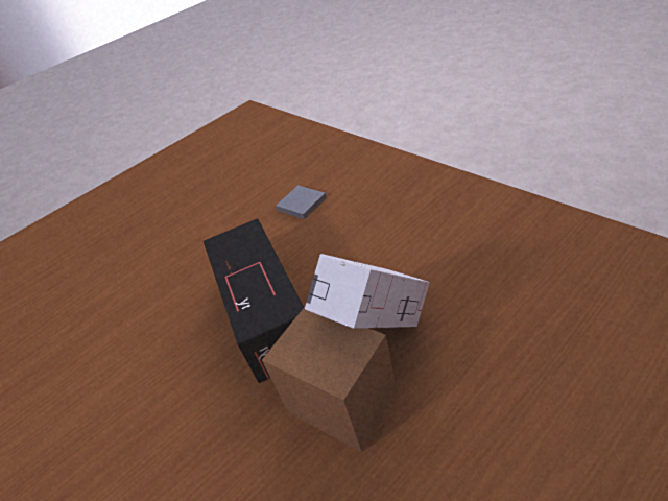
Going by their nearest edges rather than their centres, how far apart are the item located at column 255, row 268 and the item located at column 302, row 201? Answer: 7.1 cm
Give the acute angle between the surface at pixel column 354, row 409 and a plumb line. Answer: 0 deg
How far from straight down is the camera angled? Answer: 49 deg
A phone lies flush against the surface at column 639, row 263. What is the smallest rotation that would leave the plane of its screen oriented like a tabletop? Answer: 0 deg
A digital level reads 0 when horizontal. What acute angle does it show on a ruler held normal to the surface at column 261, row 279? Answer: 90 deg
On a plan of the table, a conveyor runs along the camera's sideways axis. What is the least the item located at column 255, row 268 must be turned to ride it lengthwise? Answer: 67 deg
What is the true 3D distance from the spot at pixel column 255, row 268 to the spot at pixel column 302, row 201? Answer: 17.8 cm
